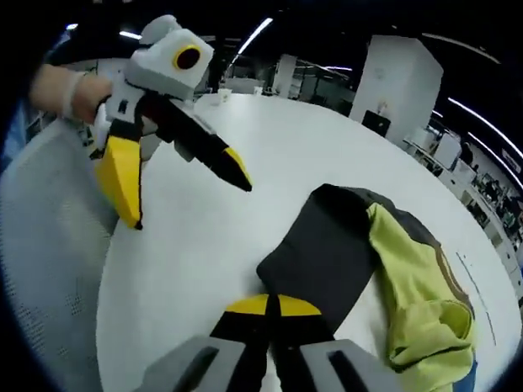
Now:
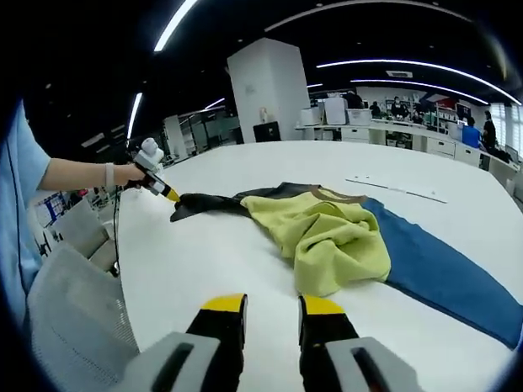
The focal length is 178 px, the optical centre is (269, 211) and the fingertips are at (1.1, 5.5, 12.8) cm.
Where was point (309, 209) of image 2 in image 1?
[446, 306]
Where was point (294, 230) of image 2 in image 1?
[430, 335]
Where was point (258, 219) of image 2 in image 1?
[379, 255]
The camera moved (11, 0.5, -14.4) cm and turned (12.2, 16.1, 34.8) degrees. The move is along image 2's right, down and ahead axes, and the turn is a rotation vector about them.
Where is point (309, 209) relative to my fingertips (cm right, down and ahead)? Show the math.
Same point in image 1: (446, 306)
Lens distortion: too large to triangulate
Estimated depth ≈ 26.7 cm
Right of the camera ≈ 6.2 cm
Down from the camera ≈ -0.2 cm
From the fingertips = (right, down, depth) − fingertips = (6.2, -0.2, 26.7) − (1.1, 5.5, 12.8) = (5.1, -5.7, 13.9) cm
Between the fingers? no
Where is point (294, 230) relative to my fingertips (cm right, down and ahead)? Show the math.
Same point in image 1: (430, 335)
Lens distortion: too large to triangulate
Estimated depth ≈ 23.0 cm
Right of the camera = (x − centre x) × depth / focal length = (294 − 269) × 23.0 / 178 = 3.2 cm
Down from the camera = (y − centre y) × depth / focal length = (230 − 211) × 23.0 / 178 = 2.5 cm
From the fingertips = (right, down, depth) − fingertips = (3.2, 2.5, 23.0) − (1.1, 5.5, 12.8) = (2.1, -3.0, 10.2) cm
Between the fingers? no
